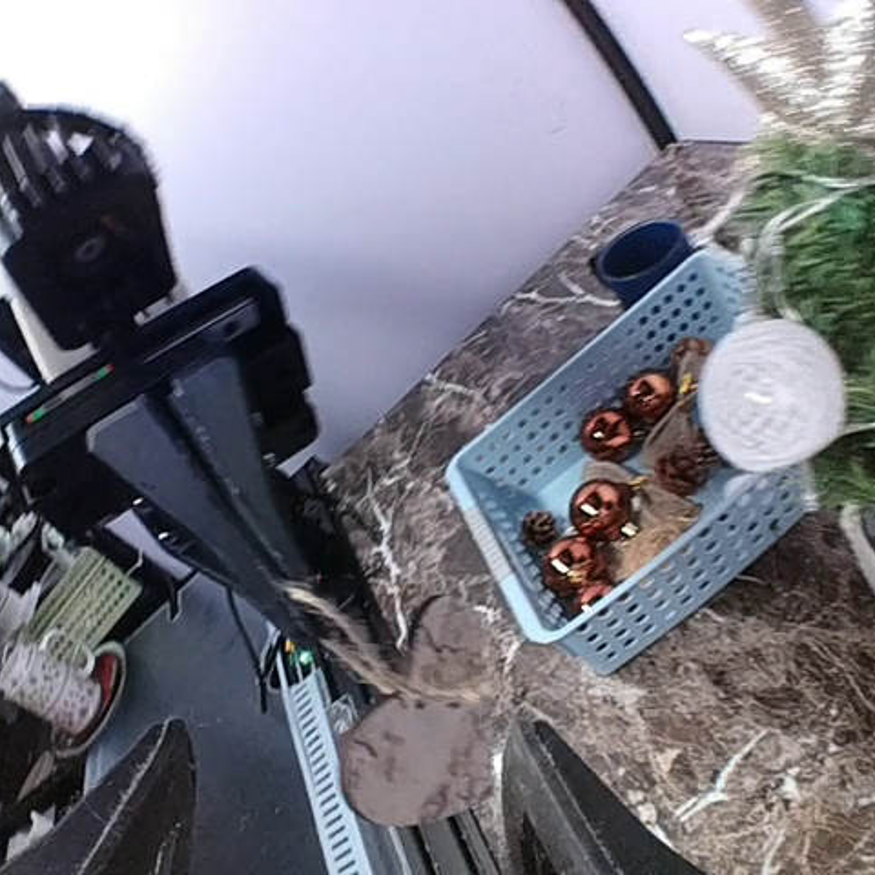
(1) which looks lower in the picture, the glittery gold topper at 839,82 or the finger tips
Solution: the finger tips
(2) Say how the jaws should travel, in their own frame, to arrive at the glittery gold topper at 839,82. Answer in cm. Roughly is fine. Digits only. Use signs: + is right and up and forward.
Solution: [+14, +13, +8]
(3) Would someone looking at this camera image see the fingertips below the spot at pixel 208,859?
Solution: no
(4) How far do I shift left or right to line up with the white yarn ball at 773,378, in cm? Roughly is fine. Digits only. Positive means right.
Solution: +13
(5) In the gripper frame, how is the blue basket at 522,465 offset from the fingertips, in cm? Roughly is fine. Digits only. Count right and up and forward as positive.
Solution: [+15, -15, +39]
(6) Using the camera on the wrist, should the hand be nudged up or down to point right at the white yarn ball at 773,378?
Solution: up
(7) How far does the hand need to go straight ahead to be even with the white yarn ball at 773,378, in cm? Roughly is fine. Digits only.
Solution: 9
